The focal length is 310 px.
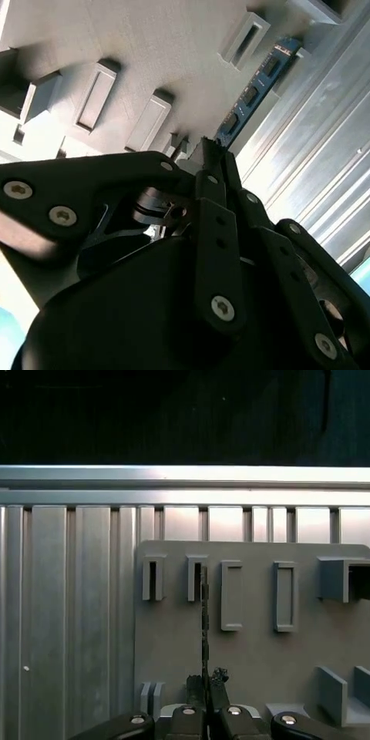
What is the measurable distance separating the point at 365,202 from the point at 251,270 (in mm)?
262

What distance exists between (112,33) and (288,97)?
5.72 inches

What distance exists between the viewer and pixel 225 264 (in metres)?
0.08

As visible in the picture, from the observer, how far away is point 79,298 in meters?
0.06

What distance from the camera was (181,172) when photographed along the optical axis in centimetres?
12.9

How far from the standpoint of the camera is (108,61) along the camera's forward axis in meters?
0.23

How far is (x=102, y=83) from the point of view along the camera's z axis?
232mm

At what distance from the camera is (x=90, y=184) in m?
0.09

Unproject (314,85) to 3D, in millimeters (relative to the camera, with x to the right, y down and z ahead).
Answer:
(105, -81, 242)

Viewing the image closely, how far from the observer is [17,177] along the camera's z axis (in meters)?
0.08

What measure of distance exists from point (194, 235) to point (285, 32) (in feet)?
0.64

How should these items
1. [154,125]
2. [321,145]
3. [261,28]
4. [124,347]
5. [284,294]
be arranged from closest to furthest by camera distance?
[124,347] < [284,294] < [261,28] < [154,125] < [321,145]

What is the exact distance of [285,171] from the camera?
0.28 metres

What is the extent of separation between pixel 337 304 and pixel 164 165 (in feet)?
0.26

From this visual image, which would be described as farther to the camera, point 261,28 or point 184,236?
point 261,28

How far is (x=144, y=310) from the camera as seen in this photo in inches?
2.59

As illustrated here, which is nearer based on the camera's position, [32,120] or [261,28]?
[261,28]

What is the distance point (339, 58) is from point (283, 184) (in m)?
0.12

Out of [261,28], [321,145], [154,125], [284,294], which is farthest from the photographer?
[321,145]

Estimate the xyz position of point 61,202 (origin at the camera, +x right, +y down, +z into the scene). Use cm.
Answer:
(-3.2, 0.5, 8.0)

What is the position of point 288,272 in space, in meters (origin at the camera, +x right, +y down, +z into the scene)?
(0.029, 0.025, 0.086)

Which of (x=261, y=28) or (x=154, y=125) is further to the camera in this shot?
(x=154, y=125)

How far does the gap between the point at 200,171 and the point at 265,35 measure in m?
0.15
